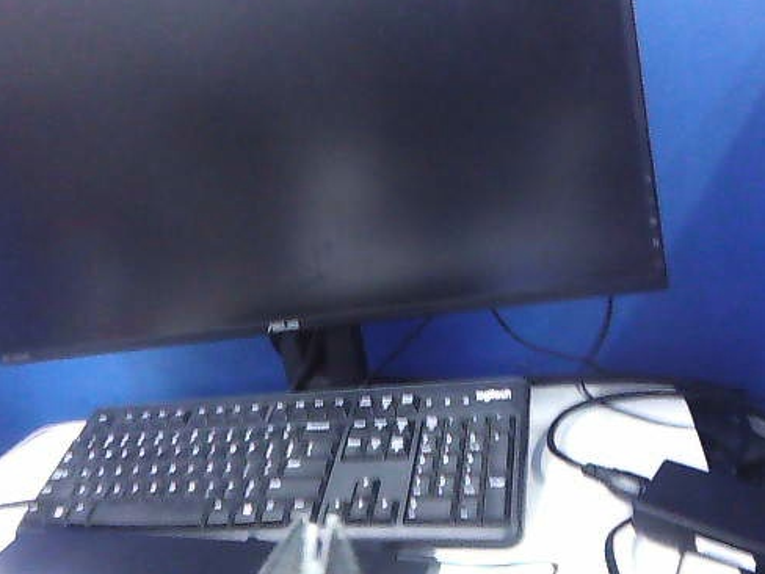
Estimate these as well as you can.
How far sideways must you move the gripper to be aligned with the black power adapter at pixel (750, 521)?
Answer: right: 22.7 centimetres
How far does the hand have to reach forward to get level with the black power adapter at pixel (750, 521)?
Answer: 22.6 centimetres
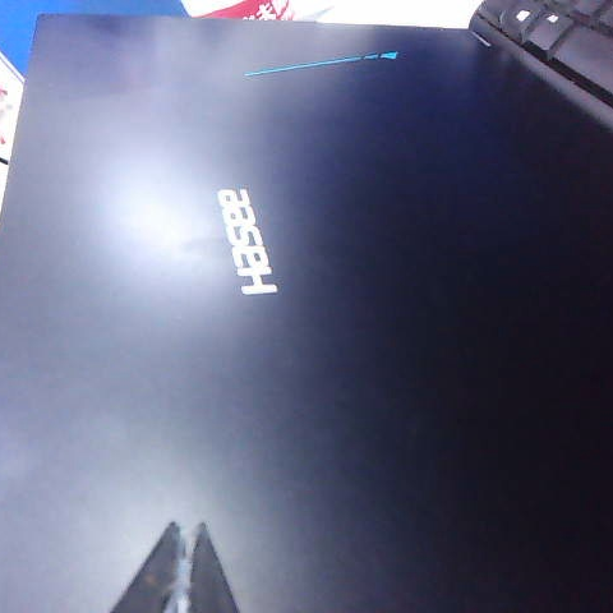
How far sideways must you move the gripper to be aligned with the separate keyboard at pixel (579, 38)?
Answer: right: 17.0 centimetres
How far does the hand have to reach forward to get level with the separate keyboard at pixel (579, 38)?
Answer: 25.3 centimetres
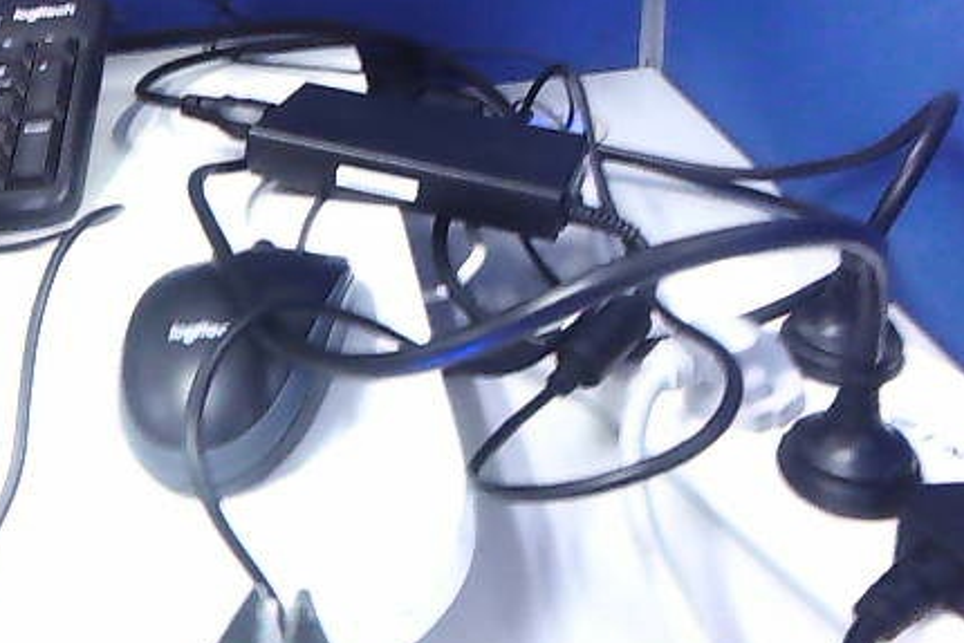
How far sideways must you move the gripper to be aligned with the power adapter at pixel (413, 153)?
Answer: right: 1.9 centimetres
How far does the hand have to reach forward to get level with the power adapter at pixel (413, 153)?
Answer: 28.7 centimetres
